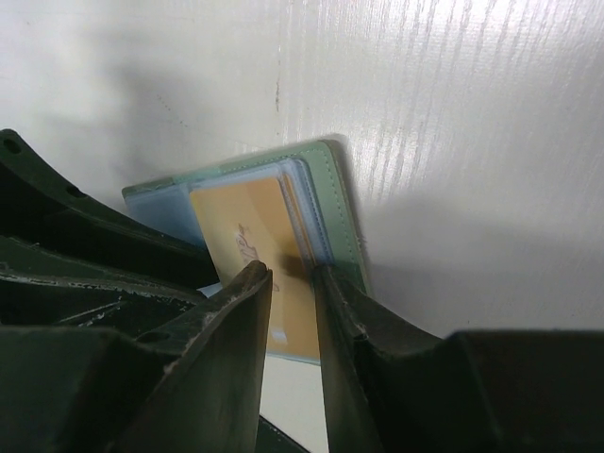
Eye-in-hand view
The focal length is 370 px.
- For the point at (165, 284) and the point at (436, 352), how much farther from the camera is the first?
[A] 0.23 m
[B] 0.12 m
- [B] 0.12 m
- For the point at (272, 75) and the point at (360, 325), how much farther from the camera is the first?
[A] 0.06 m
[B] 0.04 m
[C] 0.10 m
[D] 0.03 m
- [A] 0.06 m
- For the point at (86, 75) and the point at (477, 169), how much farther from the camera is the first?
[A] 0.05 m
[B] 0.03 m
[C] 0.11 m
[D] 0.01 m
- [C] 0.11 m
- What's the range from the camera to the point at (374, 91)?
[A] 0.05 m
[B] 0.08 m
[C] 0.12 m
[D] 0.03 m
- [C] 0.12 m
